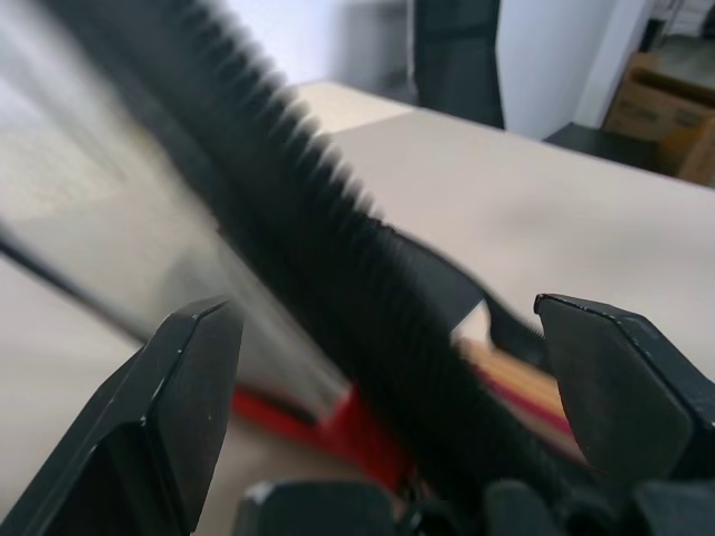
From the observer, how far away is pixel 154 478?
0.201 feet

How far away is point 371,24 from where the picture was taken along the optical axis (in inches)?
30.20

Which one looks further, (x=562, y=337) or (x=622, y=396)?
(x=562, y=337)

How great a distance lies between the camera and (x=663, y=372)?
6.5 centimetres

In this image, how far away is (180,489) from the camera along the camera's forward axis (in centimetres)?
6.5

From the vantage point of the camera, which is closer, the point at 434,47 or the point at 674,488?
the point at 674,488

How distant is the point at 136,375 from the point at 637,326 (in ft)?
0.269

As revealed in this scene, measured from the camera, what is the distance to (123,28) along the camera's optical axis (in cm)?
7.4

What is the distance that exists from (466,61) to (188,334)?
2.985 ft

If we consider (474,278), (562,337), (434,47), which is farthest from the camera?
(434,47)

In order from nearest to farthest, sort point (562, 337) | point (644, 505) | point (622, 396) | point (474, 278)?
point (644, 505) → point (622, 396) → point (562, 337) → point (474, 278)

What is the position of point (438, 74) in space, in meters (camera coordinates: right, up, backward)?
(0.147, 0.357, -0.793)

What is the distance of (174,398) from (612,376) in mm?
72

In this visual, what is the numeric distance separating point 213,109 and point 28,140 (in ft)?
0.285

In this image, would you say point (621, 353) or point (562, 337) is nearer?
point (621, 353)

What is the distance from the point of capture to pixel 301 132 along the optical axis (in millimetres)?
89

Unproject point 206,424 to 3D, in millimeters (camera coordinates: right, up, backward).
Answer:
(-26, -27, -75)

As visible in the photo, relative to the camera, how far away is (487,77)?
0.902 m

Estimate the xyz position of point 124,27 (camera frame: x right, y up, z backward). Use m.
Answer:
(-0.040, 0.042, -0.074)

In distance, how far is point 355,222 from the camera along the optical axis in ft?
0.296

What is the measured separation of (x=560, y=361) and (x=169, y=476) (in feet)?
0.259

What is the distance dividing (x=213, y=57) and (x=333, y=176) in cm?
3.1

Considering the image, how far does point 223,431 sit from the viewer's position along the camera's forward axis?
3.28 inches
